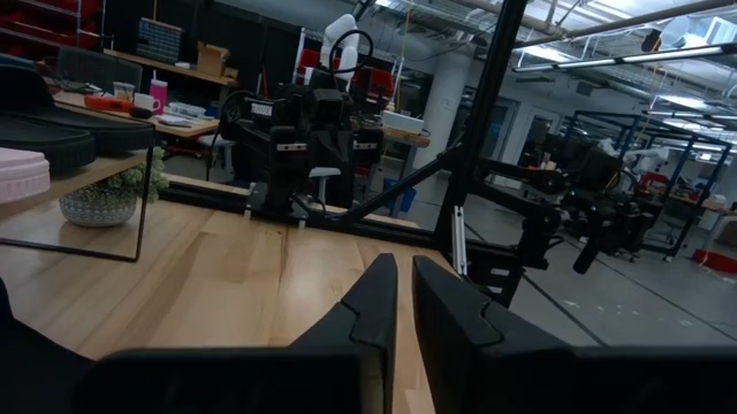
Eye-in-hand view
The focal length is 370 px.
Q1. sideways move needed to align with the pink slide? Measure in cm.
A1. 21.9 centimeters left.

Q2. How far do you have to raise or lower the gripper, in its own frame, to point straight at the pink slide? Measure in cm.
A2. 0.5 centimeters up.

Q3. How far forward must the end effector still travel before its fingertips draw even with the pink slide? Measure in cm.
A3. About 12.1 centimeters.

